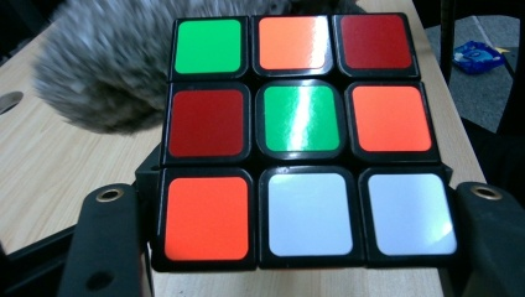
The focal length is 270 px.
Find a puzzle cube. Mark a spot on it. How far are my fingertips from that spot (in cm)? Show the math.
Where the fingertips would meet: at (286, 153), depth ≈ 11.2 cm
Puzzle cube: at (303, 139), depth ≈ 7.1 cm
Forward = object depth - fingertip depth = 7.1 - 11.2 = -4.1 cm
Right of the fingertips ≈ 0.1 cm
Down from the fingertips ≈ -0.4 cm
Straight-line distance = √(forward² + right² + down²) = √((-4.1)² + 0.1² + (-0.4)²) = 4.1 cm
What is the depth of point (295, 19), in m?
0.083
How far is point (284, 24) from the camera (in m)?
0.082
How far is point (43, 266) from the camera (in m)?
0.064
